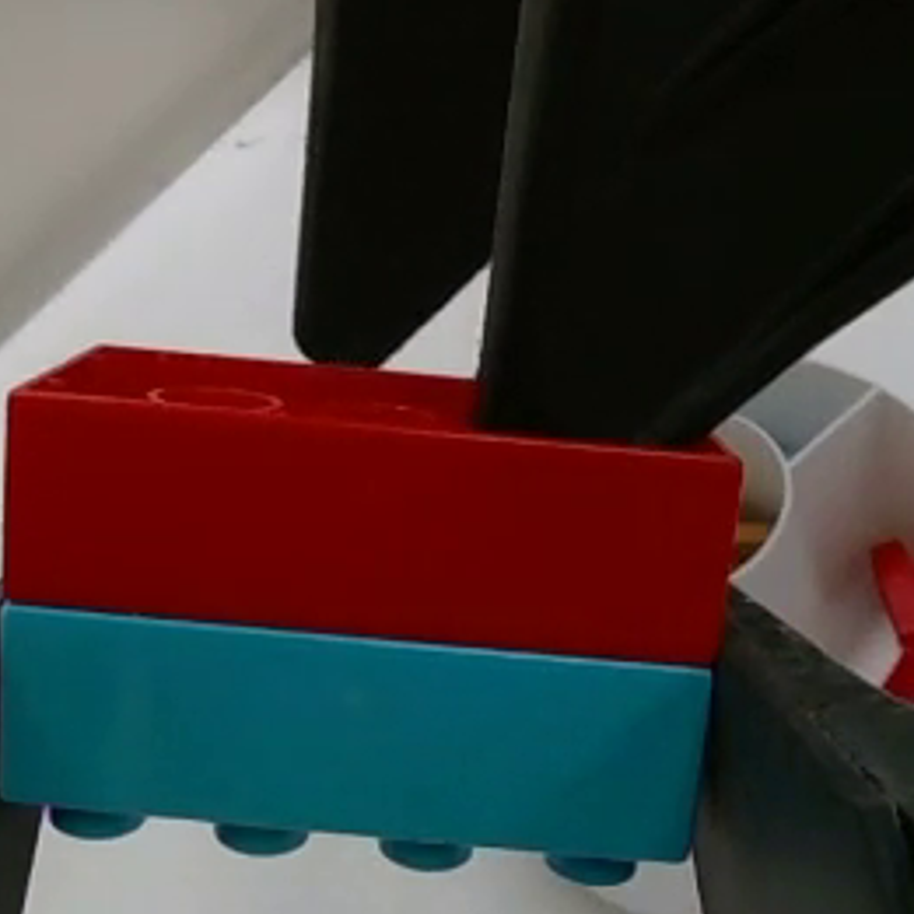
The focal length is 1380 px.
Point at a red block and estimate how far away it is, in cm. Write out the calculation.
Location: (180, 488)
Opposite edges: (10, 469), (735, 537)
Apparent size = √((735 - 10)² + (537 - 469)²) = 728 px
Real size ≈ 6.3 cm
Distance = focal length · real size / apparent size = 1380 · 6.3 / 728 = 11.9 cm
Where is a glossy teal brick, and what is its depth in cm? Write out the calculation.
Location: (243, 726)
Opposite edges: (0, 704), (698, 769)
Apparent size = √((698 - 0)² + (769 - 704)²) = 701 px
Real size ≈ 6.2 cm
Distance = focal length · real size / apparent size = 1380 · 6.2 / 701 = 12.2 cm
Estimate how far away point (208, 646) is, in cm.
12.0
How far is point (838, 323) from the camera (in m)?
0.120
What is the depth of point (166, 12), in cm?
76.9
